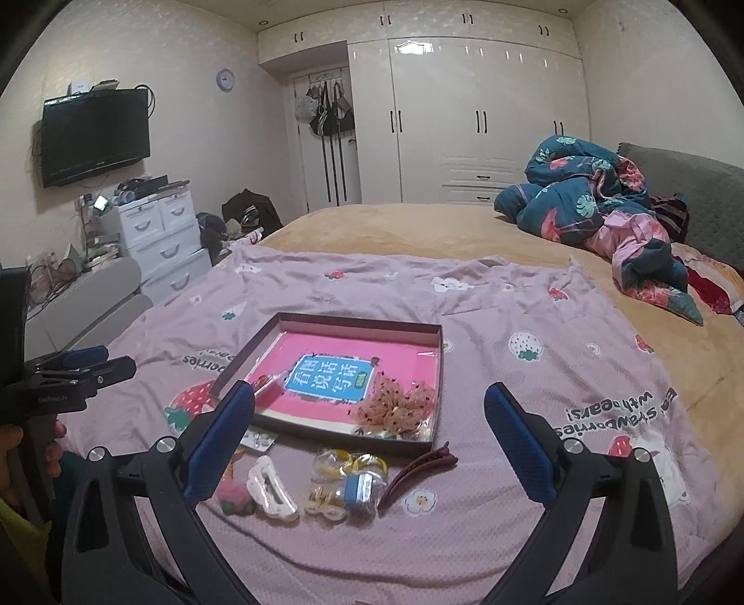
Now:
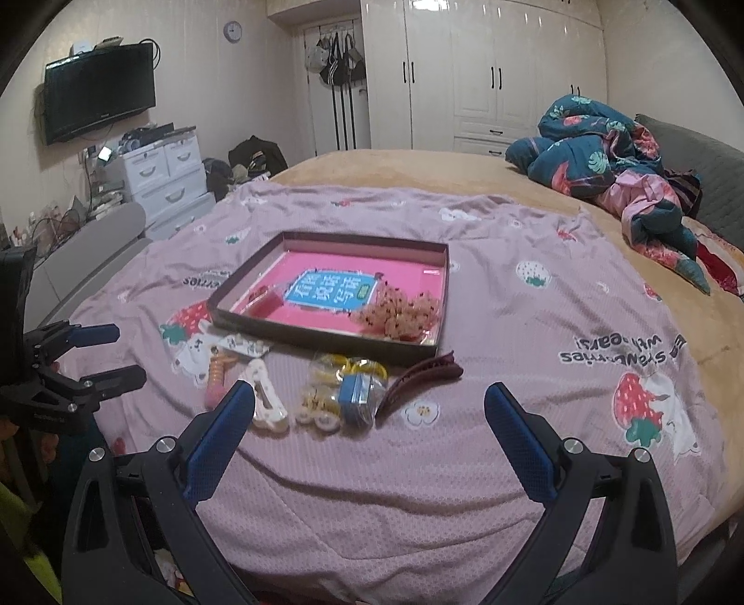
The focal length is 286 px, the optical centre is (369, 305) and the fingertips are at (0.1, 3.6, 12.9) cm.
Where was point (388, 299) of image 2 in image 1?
[386, 390]
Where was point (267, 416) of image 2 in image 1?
[279, 511]
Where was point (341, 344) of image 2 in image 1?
[343, 441]
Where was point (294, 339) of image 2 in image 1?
[297, 432]
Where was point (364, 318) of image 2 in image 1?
[363, 414]
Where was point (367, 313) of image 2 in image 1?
[366, 409]
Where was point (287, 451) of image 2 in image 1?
[299, 539]
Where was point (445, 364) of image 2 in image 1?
[441, 456]
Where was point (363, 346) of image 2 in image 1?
[363, 442]
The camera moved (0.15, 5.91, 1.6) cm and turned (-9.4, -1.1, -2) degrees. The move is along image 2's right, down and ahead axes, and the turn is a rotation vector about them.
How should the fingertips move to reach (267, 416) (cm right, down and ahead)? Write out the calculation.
Same point in image 1: (279, 511)
Lens distortion: too large to triangulate
Depth by eye ≈ 23.0 cm
Right of the camera ≈ -9.1 cm
Down from the camera ≈ 9.9 cm
From the fingertips = (right, down, depth) − fingertips = (-9.1, 9.9, 23.0) − (0.1, 3.6, 12.9) = (-9.2, 6.3, 10.1) cm
Between the fingers? no
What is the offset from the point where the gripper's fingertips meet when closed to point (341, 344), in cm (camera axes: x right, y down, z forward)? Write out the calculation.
Same point in image 1: (343, 441)
Lens distortion: too large to triangulate
Depth by eye ≈ 29.8 cm
Right of the camera = (x − centre x) × depth / focal length = (341 − 369) × 29.8 / 286 = -2.9 cm
Down from the camera = (y − centre y) × depth / focal length = (344 − 305) × 29.8 / 286 = 4.1 cm
From the fingertips = (right, down, depth) − fingertips = (-2.9, 4.1, 29.8) − (0.1, 3.6, 12.9) = (-3.0, 0.5, 16.9) cm
Between the fingers? no
